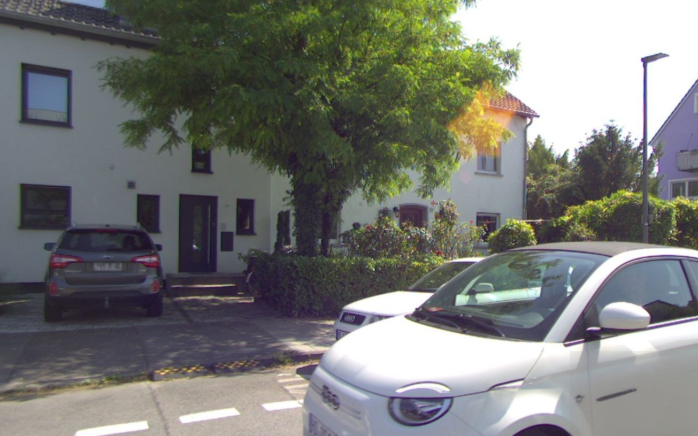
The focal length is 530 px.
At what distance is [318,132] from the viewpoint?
9366 millimetres

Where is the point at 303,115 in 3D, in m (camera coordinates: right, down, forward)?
(-0.84, -1.86, 10.34)

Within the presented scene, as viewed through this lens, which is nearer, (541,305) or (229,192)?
(541,305)

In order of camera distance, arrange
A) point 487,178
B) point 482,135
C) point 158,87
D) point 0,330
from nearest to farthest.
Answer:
point 0,330 < point 158,87 < point 482,135 < point 487,178

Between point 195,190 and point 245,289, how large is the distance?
14.3 feet

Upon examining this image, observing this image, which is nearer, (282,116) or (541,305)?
(541,305)

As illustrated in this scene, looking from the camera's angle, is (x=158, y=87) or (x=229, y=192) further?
(x=229, y=192)

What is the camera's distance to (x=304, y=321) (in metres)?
8.79

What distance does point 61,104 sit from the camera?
1454cm

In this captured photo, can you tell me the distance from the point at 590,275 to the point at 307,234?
8.06 metres

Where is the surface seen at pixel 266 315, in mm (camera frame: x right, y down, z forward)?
(-1406, 1627, 9308)

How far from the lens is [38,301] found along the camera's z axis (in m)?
9.80

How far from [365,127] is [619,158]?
12169 mm

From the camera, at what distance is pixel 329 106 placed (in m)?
9.58

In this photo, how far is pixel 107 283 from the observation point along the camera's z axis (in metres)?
9.54

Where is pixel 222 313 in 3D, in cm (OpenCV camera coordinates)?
(-218, 162, 949)

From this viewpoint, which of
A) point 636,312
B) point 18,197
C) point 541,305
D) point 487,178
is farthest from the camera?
point 487,178

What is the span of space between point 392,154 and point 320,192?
1890mm

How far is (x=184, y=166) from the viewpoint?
50.7 ft

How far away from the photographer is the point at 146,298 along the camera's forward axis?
34.5 ft

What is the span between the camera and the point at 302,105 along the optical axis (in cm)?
1015

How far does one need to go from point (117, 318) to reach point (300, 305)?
320cm

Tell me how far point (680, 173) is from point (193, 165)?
3326cm
